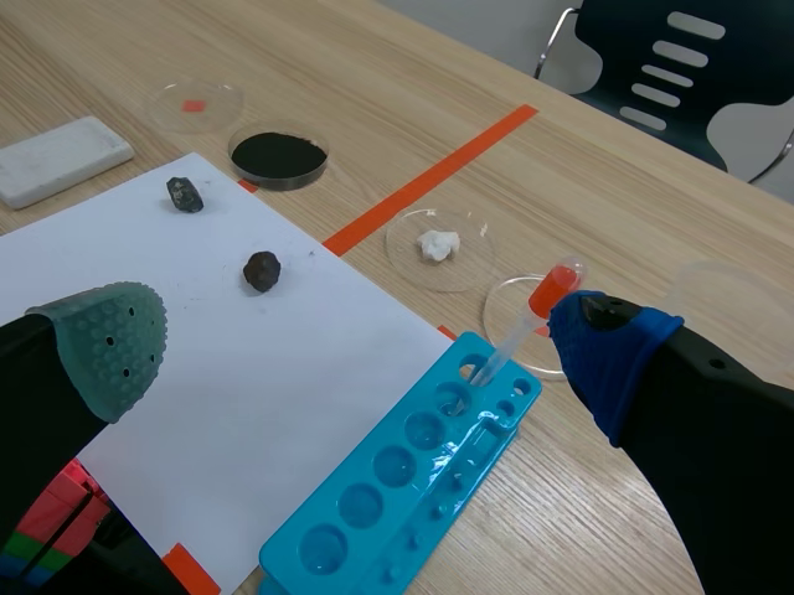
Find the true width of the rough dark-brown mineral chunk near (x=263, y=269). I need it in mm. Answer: 25 millimetres
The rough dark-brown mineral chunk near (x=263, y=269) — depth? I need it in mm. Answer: 340 millimetres
